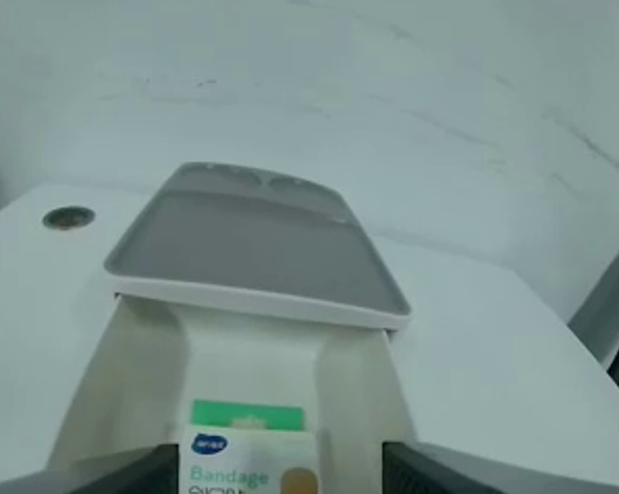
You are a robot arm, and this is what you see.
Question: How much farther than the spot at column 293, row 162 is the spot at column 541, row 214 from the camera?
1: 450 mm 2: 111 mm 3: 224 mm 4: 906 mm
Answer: 2: 111 mm

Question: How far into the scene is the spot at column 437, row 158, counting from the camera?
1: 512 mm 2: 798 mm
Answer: 1: 512 mm

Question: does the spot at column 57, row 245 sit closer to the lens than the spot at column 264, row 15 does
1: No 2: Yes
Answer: 2: Yes

